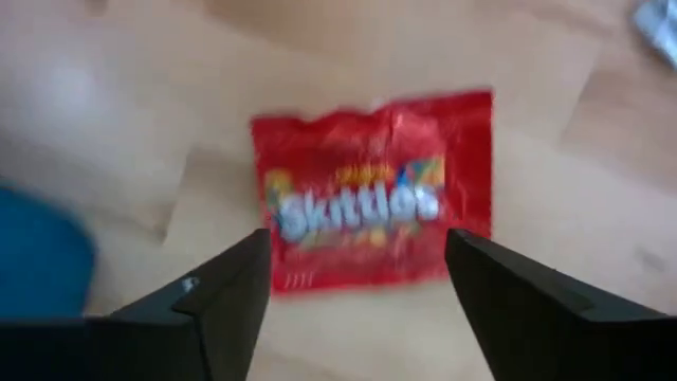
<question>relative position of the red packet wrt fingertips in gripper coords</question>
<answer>right: 0.1 in, up: 0.6 in and forward: 1.0 in</answer>
